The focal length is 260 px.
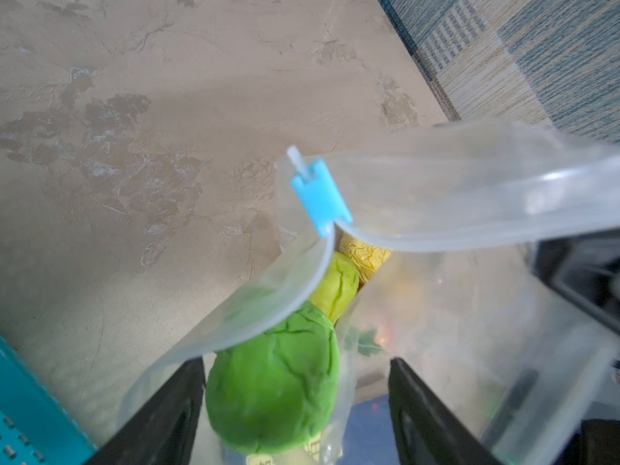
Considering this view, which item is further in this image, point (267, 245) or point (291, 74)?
point (291, 74)

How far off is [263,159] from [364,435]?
0.296 metres

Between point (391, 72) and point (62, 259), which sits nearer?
point (62, 259)

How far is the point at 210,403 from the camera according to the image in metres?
0.100

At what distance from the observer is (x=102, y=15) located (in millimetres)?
269

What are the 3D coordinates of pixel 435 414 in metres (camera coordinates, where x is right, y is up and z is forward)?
(0.034, -0.047, 0.075)

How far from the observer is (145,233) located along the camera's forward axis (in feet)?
0.785

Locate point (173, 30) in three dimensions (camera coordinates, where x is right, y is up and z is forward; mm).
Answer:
(-167, 231, 301)

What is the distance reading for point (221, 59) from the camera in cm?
32.0

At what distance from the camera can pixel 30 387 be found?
0.113 m

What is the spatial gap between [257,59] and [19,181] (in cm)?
28.7

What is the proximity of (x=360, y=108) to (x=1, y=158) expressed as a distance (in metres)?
0.413

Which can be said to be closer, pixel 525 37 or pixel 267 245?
pixel 267 245

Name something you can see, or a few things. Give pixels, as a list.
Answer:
- zipper (441, 243)
- green fruit (276, 386)
- bag (462, 189)

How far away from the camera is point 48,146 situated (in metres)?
0.221

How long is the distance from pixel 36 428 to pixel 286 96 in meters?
0.361

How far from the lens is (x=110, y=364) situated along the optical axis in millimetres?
207

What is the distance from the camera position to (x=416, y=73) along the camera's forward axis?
493 millimetres
